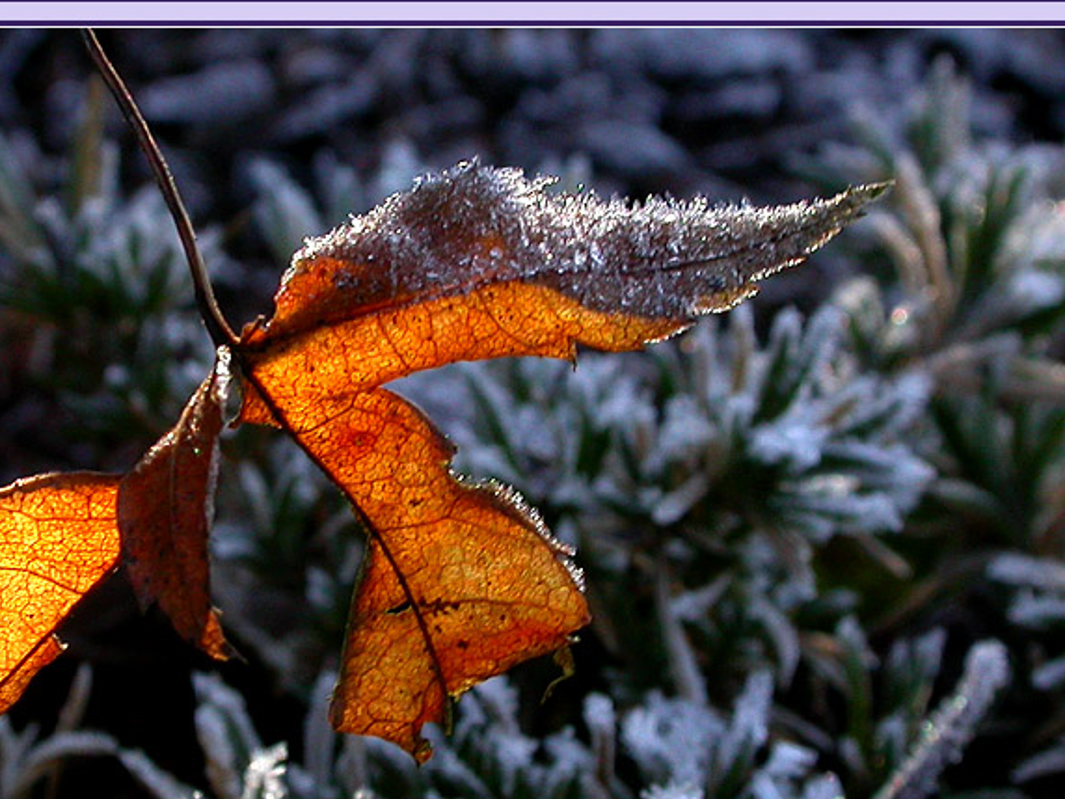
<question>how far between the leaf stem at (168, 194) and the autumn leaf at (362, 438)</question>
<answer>1.6 cm</answer>
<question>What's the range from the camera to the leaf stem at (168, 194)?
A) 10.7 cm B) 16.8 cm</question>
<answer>A</answer>
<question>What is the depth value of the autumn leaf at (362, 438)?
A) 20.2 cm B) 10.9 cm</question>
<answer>B</answer>
